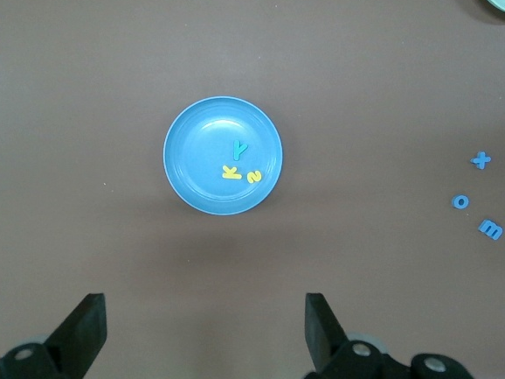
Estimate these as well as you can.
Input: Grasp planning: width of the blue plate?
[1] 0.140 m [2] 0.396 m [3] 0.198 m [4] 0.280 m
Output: 3
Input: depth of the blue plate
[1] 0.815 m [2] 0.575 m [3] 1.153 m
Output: 2
